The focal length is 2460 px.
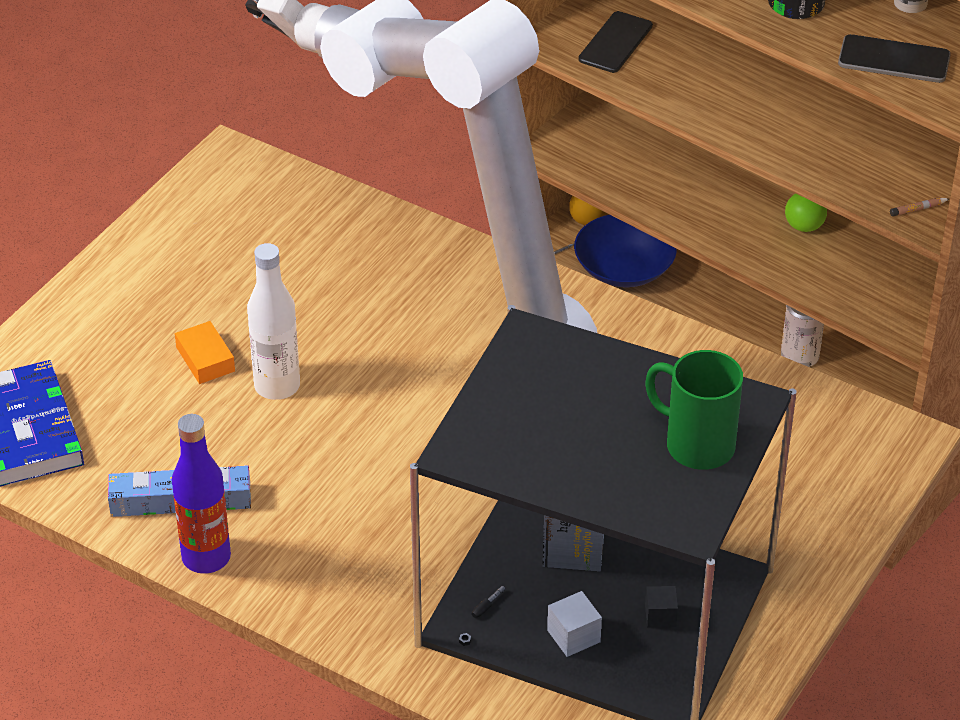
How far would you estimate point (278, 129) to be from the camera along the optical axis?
16.522 ft

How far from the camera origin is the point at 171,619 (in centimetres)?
412.0

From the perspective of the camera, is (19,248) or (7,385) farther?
(19,248)

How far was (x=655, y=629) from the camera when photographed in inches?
113.91

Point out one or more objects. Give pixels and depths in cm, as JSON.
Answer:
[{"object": "block", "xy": [204, 352], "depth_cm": 320.0}]

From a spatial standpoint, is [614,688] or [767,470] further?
[767,470]

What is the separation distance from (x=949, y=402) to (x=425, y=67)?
4.864 feet

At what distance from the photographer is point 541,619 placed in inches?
114.32

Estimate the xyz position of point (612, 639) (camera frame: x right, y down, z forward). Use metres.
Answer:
(0.155, 0.328, 2.883)

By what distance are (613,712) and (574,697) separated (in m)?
0.05

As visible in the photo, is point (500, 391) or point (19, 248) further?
point (19, 248)

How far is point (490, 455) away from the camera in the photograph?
8.807 feet

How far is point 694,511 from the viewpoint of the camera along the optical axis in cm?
262.7

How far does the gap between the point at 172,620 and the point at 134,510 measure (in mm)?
1124

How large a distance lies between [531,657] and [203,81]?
2.55m

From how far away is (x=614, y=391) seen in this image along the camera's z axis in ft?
9.04

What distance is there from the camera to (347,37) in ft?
9.79

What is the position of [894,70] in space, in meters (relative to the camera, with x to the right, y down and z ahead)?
(0.612, -0.427, 3.631)
